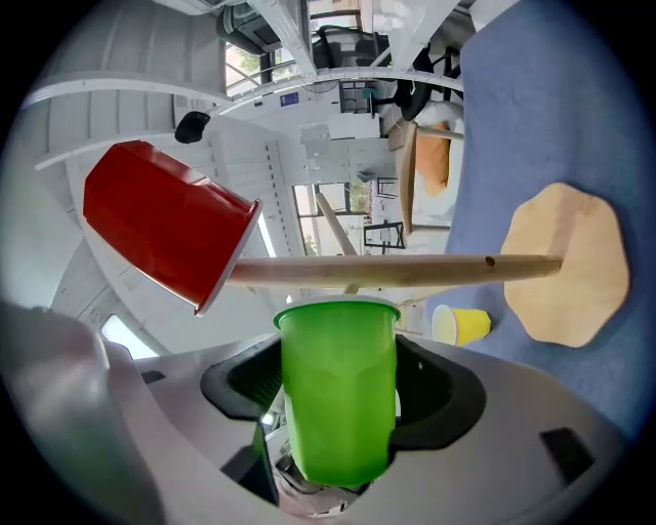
depth at the green cup located at (337, 395) = 6.5 cm
the spot at (321, 314) observed depth = 7.8 cm
the green cup located at (337, 395) ↔ the spot at (321, 314) distance = 4.4 cm
the spot at (360, 392) or the spot at (330, 195) in front = the spot at (360, 392)
the trunk located at (409, 268) camera range = 8.4 cm
less depth (the spot at (456, 299) vs the spot at (343, 130)) = the spot at (456, 299)
camera range to the spot at (423, 320) = 178.1 cm
